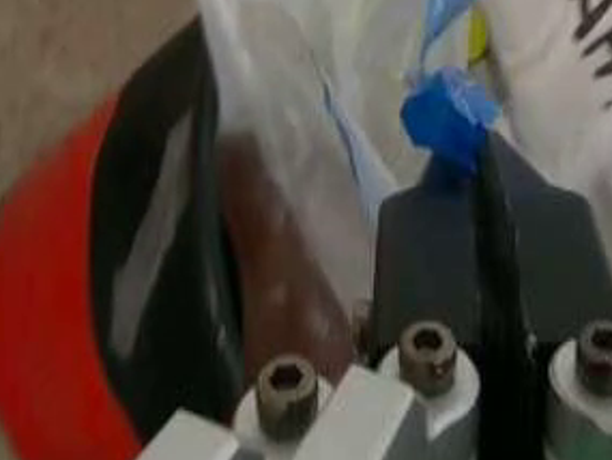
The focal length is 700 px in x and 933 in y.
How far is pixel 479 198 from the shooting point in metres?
0.118

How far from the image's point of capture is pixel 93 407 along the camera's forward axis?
342mm

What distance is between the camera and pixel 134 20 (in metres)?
0.539

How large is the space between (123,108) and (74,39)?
206 mm

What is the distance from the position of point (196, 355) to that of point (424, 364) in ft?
0.647

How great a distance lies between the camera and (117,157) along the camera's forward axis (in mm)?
312

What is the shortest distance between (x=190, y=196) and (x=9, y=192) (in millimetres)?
229

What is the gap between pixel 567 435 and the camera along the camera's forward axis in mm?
85

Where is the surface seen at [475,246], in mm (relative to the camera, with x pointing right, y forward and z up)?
(27, 109, -2)

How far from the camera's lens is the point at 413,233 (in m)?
0.112

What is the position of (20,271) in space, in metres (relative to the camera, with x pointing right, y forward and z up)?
(-0.144, 0.387, -0.015)

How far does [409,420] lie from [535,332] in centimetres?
2.5

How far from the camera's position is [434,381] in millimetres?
87

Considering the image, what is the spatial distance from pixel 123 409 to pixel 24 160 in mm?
200

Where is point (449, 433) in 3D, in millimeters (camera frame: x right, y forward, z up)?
(18, 85, -19)

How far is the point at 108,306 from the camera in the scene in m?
0.316

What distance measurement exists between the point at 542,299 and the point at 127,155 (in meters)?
0.238

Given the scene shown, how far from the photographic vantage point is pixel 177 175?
0.273 meters
